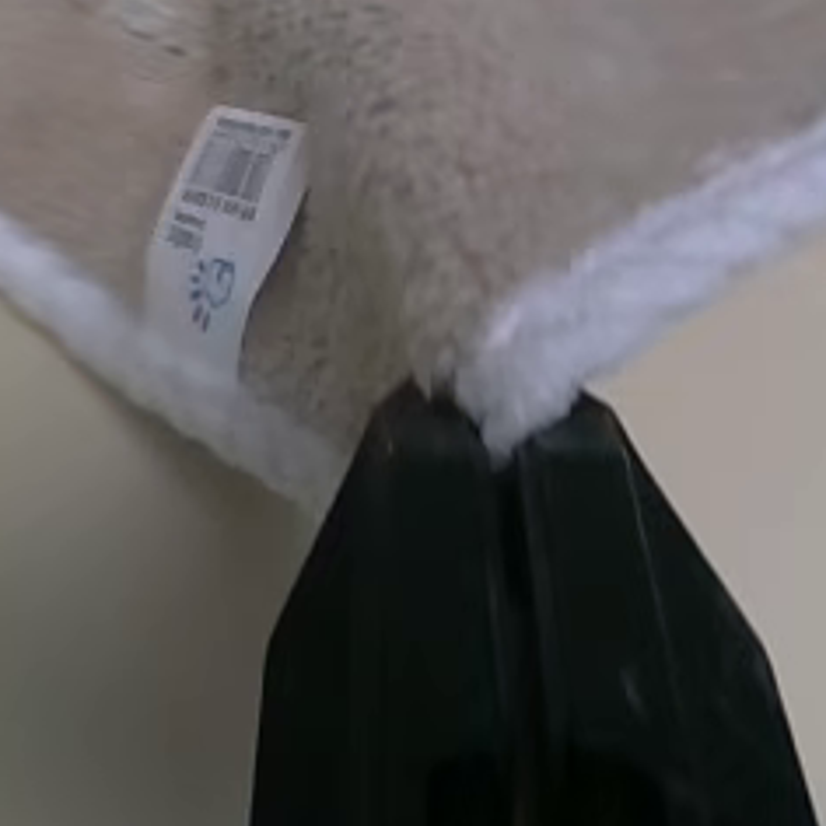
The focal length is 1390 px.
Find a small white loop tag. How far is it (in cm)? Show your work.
Location: (243, 180)
Endpoints: (177, 347), (266, 115)
Size in pixels = sqrt((266 - 177)^2 + (347 - 115)^2) = 248 px
True size: about 2.9 cm
Depth = focal length * true size / size in pixels = 1390 * 2.9 / 248 = 16.3 cm
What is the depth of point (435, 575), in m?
0.091
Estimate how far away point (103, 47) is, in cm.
18.2
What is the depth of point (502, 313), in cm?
11.5
